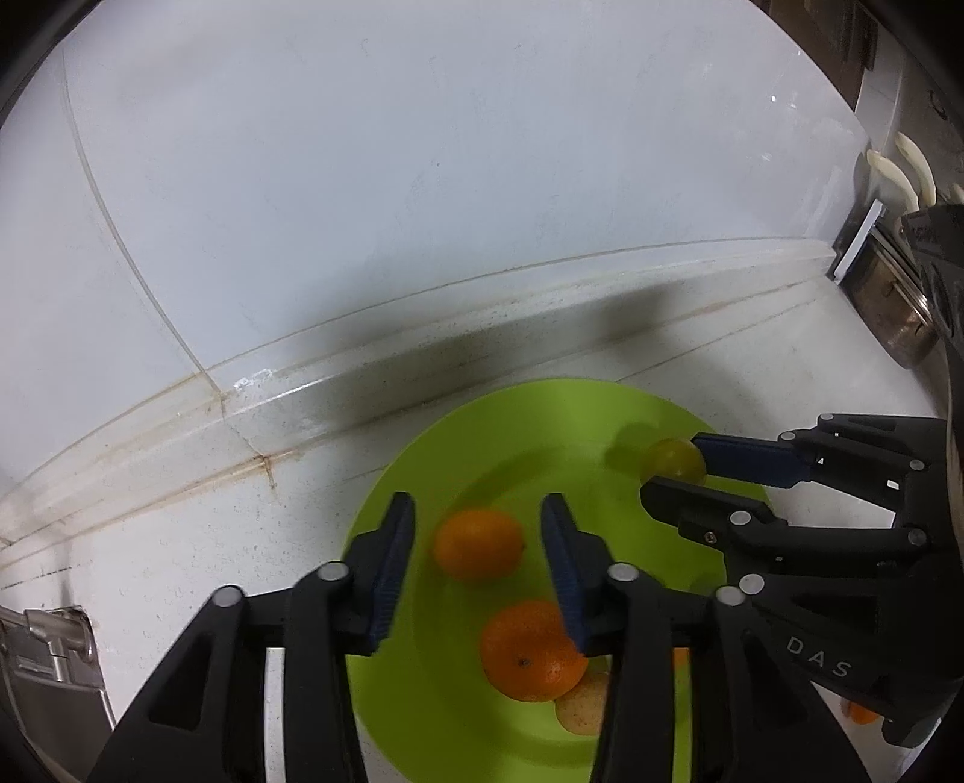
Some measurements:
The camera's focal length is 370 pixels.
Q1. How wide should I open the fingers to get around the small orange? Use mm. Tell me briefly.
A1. Just about 38 millimeters.

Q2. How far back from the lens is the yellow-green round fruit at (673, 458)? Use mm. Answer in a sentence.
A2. I'd say 130 millimeters.

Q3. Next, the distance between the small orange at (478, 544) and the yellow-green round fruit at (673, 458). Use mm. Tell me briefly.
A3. About 84 millimeters.

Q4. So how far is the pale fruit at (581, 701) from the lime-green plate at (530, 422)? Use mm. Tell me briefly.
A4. 129 millimeters

